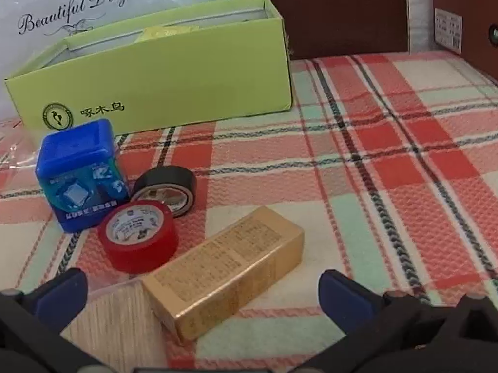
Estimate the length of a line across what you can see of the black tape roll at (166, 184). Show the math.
Physical size: about 4.1 cm
Edges: (139, 176), (195, 198)
Apparent size = sqrt((195 - 139)^2 + (198 - 176)^2) = 60 px
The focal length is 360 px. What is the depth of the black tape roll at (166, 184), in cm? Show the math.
Depth = focal length * physical size / apparent size = 360 * 4.1 / 60 = 24.6 cm
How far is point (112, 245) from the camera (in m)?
0.20
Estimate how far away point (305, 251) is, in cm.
19.4
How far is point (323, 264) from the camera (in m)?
0.18
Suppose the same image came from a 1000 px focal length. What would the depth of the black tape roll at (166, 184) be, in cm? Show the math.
Depth = focal length * physical size / apparent size = 1000 * 4.1 / 60 = 68.3 cm
